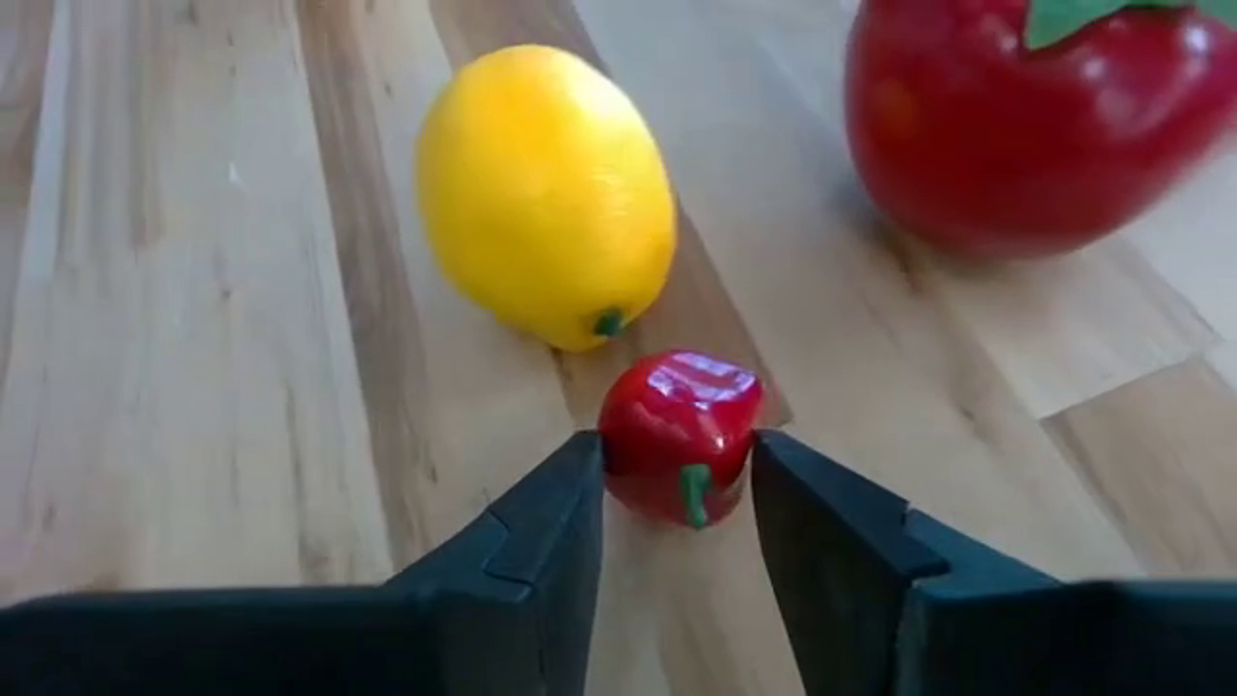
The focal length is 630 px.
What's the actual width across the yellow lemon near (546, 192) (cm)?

5.9 centimeters

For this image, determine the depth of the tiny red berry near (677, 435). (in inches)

4.1 inches

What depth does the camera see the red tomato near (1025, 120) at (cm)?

10.1 centimeters

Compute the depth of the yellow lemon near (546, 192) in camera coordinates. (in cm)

11.4 centimeters

